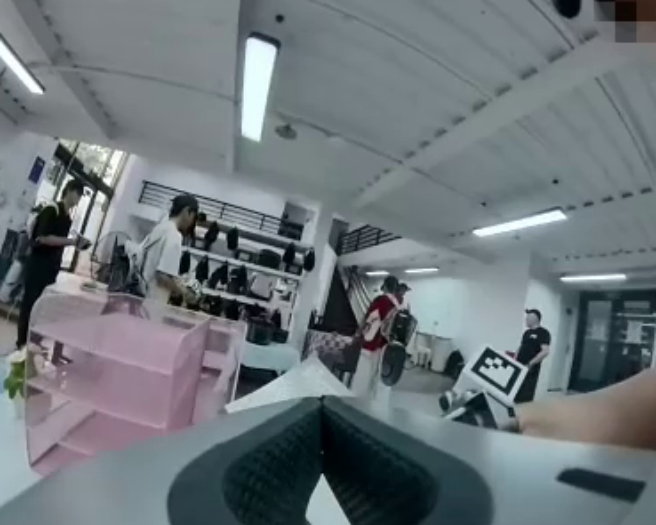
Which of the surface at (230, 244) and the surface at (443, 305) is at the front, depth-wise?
The surface at (230, 244)
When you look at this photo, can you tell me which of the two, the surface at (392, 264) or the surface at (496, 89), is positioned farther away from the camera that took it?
The surface at (392, 264)
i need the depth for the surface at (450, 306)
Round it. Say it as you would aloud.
Eighteen feet
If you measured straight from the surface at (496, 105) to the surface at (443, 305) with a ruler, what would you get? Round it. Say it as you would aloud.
Fifteen feet
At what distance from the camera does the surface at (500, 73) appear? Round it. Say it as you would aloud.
Five feet
